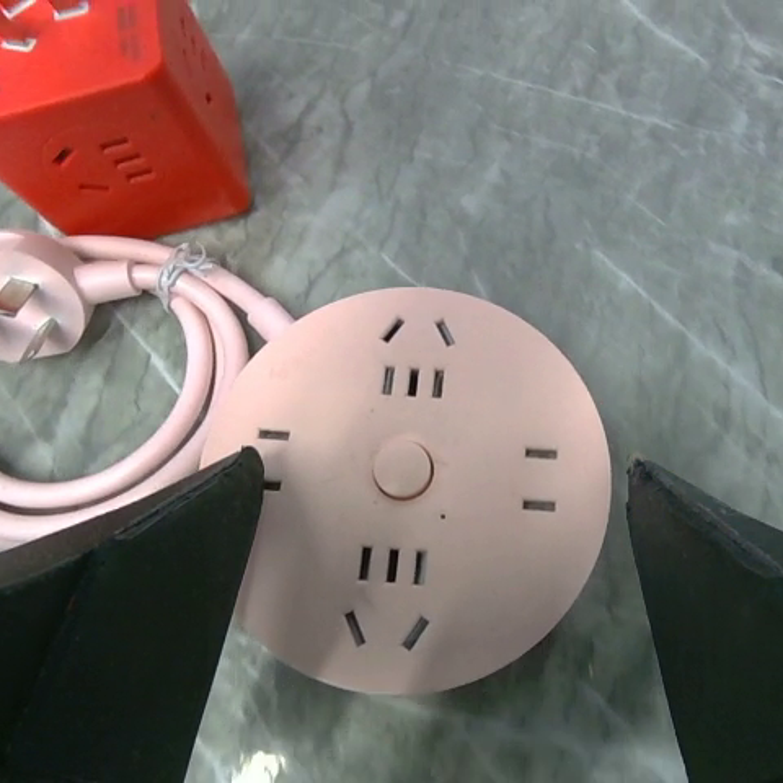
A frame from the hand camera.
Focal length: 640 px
Input: If the photo is trimmed a little at a time from the top, which of the round pink power strip or the plug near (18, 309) gets cut off first?
Output: the plug
Input: If the plug rolls and bumps the round pink power strip, does the round pink power strip get pushed left or right as the camera sees it?
Output: right
Input: The arm sets a ruler down so it separates the round pink power strip from the plug. Which side of the ruler is the round pink power strip on in the image, left or right?
Output: right
Input: If this photo were flipped upside down, would the round pink power strip appear below the plug?
Output: no
